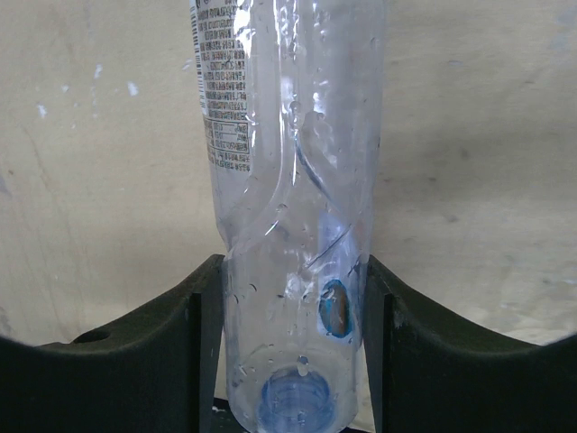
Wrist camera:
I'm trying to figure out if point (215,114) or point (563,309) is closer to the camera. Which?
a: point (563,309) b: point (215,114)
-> b
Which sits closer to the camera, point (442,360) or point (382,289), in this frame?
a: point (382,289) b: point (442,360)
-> b
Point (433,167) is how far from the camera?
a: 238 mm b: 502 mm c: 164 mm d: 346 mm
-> c
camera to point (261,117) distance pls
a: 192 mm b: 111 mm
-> b
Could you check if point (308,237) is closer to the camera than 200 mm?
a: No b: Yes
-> b
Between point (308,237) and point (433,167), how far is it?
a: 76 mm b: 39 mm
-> a
